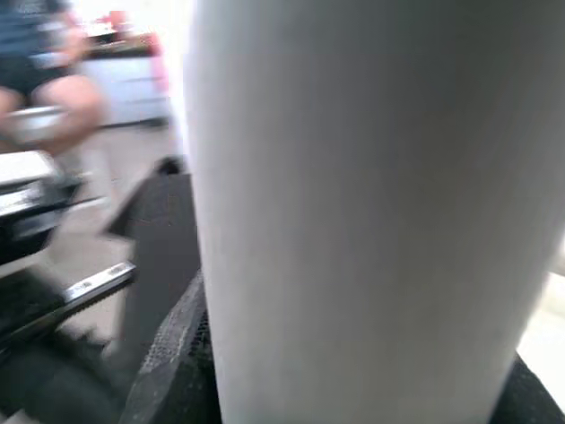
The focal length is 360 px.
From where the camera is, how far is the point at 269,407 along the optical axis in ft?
0.191

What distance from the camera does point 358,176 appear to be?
1.69 inches

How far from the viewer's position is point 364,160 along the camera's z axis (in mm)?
42

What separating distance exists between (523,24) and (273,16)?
2.6 centimetres

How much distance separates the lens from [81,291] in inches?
7.74

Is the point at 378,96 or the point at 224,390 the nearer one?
the point at 378,96

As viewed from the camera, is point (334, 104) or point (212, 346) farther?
point (212, 346)

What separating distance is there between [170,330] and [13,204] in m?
0.128

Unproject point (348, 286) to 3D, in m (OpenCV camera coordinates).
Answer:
(0.009, 0.010, 0.050)

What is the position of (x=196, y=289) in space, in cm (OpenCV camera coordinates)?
(-1.8, 1.6, 7.4)

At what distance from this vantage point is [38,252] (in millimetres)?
168

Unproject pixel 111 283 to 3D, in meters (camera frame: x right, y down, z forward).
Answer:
(-0.100, 0.042, 0.212)

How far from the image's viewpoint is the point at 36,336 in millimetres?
175

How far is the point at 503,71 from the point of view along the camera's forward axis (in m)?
0.039

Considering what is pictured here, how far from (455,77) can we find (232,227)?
1.31 inches

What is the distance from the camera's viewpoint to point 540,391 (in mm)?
60

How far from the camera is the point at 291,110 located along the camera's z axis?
0.041m

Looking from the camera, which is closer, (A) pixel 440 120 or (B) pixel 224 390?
(A) pixel 440 120

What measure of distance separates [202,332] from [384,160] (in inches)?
1.72

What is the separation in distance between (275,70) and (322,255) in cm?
2.4

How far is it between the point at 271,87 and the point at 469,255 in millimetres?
34
